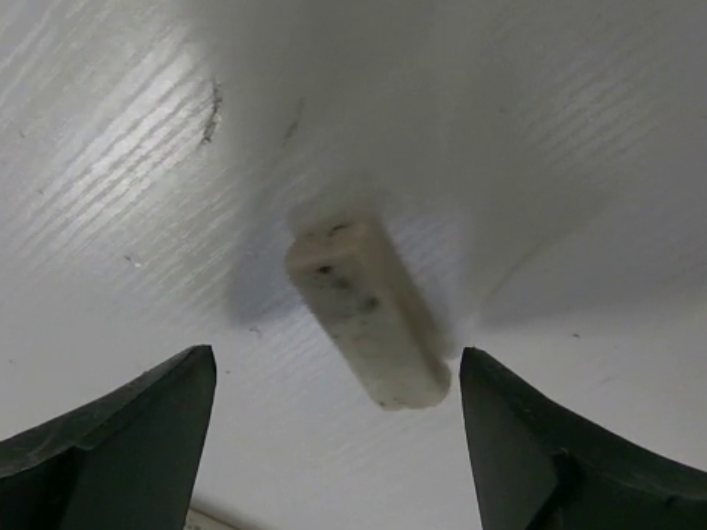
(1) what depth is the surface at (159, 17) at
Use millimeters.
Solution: Its depth is about 117 mm.
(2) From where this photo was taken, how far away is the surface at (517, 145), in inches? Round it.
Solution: Around 5 in.
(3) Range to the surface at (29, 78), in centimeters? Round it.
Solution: The surface at (29, 78) sits about 12 cm away.
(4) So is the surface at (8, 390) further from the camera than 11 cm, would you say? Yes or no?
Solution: yes
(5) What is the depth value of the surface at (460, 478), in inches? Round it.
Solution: That's 8 in.
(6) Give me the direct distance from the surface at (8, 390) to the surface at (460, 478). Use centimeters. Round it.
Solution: approx 14 cm
